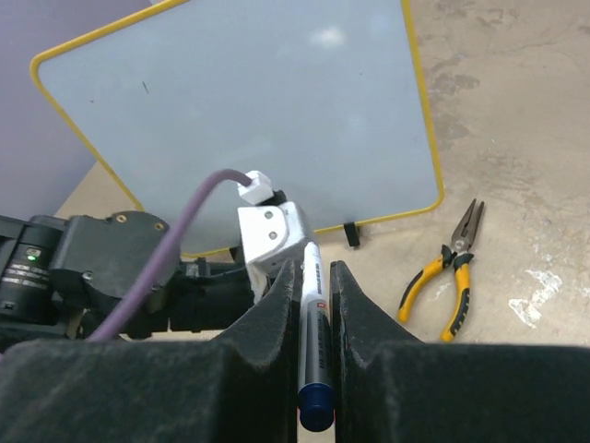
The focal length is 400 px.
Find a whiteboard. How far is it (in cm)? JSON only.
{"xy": [269, 87], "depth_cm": 36.1}
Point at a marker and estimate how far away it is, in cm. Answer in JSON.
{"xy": [315, 382], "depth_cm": 9.1}
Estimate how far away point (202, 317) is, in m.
0.308
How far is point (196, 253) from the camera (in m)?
0.526
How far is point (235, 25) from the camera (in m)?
0.328
